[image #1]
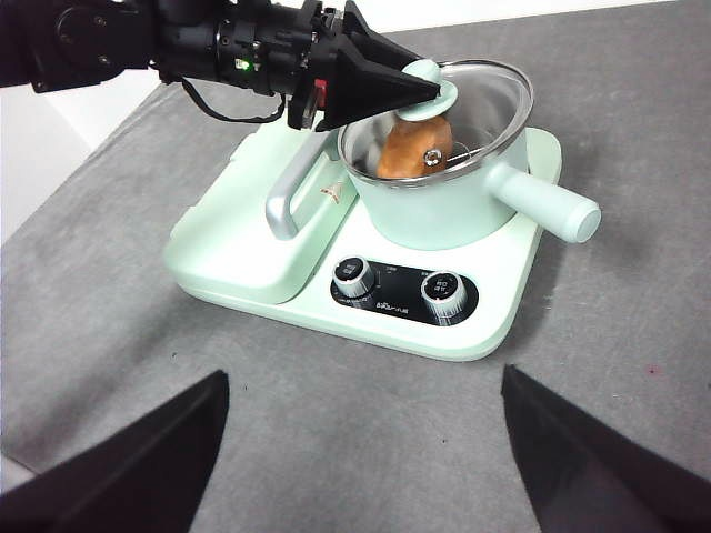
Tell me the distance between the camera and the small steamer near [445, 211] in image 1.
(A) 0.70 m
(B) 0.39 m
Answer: (B) 0.39 m
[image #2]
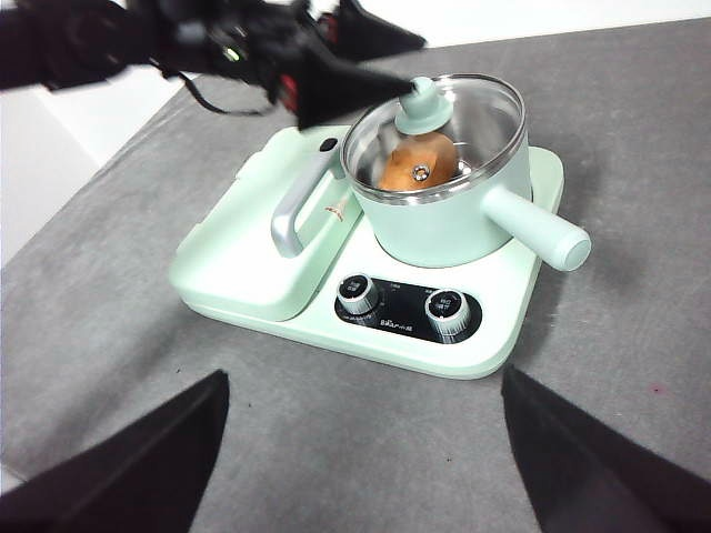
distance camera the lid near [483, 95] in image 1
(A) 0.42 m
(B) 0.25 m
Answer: (A) 0.42 m
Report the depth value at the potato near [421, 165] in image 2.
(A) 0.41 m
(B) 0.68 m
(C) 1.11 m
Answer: (A) 0.41 m
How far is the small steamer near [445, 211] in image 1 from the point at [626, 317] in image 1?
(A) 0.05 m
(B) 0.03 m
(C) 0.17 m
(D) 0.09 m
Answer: (C) 0.17 m
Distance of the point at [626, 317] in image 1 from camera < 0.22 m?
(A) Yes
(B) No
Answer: (B) No
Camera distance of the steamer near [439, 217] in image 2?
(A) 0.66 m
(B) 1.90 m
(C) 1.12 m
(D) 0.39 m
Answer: (D) 0.39 m
